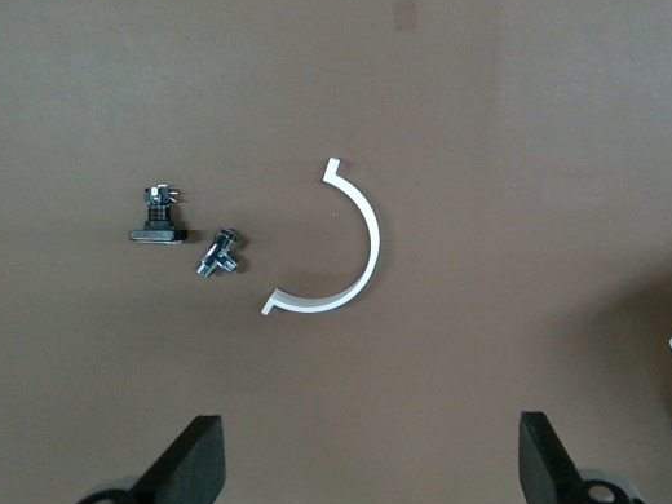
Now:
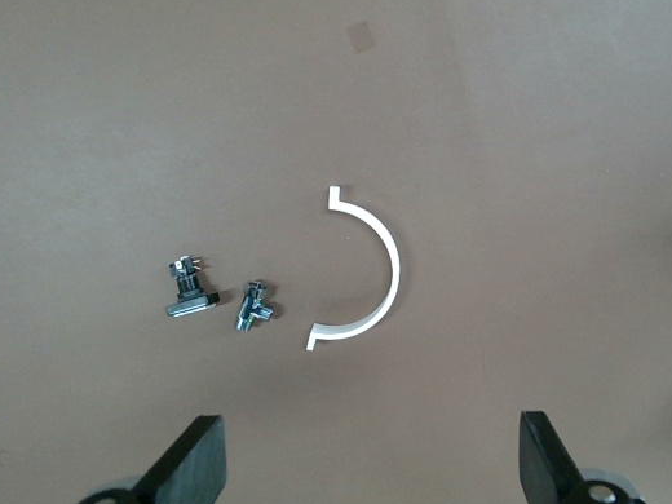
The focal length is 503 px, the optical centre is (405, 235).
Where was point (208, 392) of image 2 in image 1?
[151, 326]
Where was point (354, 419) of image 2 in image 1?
[289, 393]
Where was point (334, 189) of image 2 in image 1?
[333, 161]
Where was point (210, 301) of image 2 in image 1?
[176, 237]
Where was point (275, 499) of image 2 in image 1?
hidden
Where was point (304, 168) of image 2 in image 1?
[309, 131]
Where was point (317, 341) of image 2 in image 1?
[273, 308]
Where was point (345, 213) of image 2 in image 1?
[338, 189]
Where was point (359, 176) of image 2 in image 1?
[363, 155]
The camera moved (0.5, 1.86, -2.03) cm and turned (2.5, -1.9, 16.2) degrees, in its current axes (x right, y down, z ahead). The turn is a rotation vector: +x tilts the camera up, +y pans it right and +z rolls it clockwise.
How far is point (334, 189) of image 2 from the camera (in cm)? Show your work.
In image 1: (333, 161)
Lens distortion: small
Corrected for the turn = (333, 161) rotated by (-2.5, 1.9, -16.2) degrees = (335, 204)
Shift in y = 204 − 189 = 15 px
Pixels from centre = 204 − 235 = -31 px
Depth = (focal length × move down − pixels from centre × move ahead) ÷ shift = (503 × 1.86 − (-31) × (-2.03)) ÷ 15 = (935.58 − 62.93) ÷ 15 = 872.65 ÷ 15 = 58.2 cm
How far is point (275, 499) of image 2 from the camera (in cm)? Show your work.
In image 1: hidden, so can't triangulate
Estimated depth ≈ 64.9 cm
